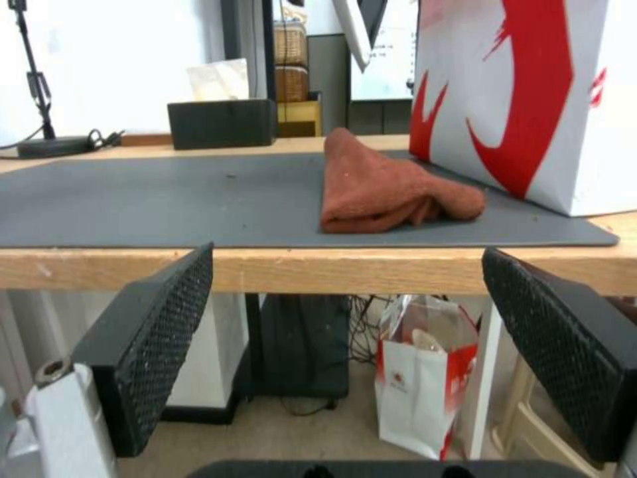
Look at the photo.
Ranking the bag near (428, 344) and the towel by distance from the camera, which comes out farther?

The bag.

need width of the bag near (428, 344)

~0.284 metres.

